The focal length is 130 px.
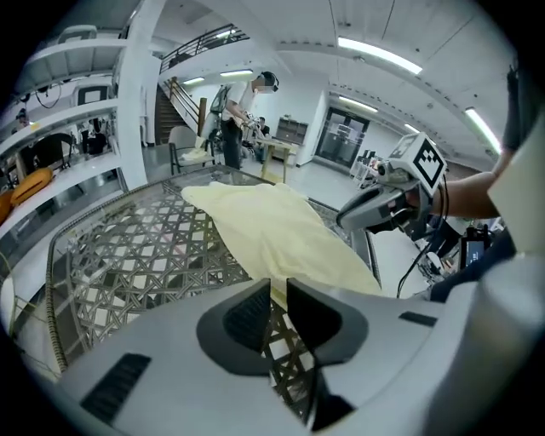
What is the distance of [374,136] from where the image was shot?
149.60 inches

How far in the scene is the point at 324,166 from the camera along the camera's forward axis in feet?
15.401

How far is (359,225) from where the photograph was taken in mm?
163

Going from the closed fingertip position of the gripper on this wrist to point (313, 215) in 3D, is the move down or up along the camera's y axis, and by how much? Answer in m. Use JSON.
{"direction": "up", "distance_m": 0.057}

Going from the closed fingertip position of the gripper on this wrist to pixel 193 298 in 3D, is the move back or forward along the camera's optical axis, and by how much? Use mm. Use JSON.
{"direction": "back", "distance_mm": 43}

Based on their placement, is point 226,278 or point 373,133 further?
point 373,133

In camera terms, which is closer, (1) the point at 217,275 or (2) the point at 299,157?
(1) the point at 217,275

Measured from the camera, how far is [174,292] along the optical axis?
12.2 cm

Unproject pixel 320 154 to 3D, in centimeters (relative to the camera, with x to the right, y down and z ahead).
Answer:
(199.9, -270.1, 506.1)

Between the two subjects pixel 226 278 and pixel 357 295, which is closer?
pixel 357 295

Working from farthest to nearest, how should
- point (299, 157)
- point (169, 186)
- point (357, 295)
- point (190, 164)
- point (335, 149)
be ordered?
point (335, 149)
point (299, 157)
point (190, 164)
point (169, 186)
point (357, 295)

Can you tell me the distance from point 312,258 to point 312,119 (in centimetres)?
408.1

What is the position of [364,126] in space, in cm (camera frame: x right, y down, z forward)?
(357.1, -361.2, 386.1)

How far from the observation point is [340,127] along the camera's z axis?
424.6 centimetres

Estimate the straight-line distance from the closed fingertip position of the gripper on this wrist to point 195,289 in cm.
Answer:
11.8

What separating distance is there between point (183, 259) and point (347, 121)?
6272 millimetres

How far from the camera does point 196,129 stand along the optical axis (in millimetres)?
3275

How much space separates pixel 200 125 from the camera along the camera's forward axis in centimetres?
306.2

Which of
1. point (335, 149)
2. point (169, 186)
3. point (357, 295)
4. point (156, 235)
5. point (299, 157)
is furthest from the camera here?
point (335, 149)

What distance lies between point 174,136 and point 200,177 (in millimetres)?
1326

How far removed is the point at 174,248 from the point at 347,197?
3163mm

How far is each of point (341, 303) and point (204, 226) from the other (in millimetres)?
238

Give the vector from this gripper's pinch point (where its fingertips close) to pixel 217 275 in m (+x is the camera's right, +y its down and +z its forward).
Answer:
(-0.087, 0.028, 0.051)

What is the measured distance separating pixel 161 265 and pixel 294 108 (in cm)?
428.1

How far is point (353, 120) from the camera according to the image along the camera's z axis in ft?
12.791

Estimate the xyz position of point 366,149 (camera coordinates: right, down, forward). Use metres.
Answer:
(3.705, -2.716, 4.157)

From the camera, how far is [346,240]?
0.292 metres
